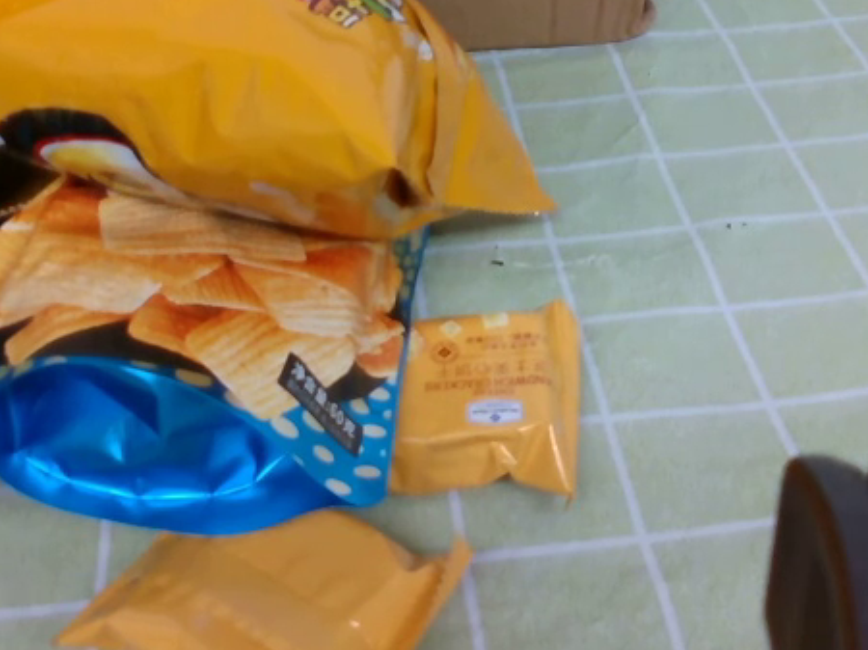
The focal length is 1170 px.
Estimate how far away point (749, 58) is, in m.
0.476
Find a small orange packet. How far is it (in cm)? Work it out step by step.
Pixel: (490, 380)
Opposite edges: (404, 395), (579, 399)
Size in pixels = √((579 - 404)² + (399 - 395)²) = 175 px
Physical size ≈ 4.8 cm
Distance from the camera = focal length × physical size / size in pixels = 1170 × 4.8 / 175 = 32.1 cm
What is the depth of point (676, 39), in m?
0.488
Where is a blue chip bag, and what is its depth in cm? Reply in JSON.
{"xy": [220, 409], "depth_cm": 26.9}
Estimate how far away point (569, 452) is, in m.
0.307
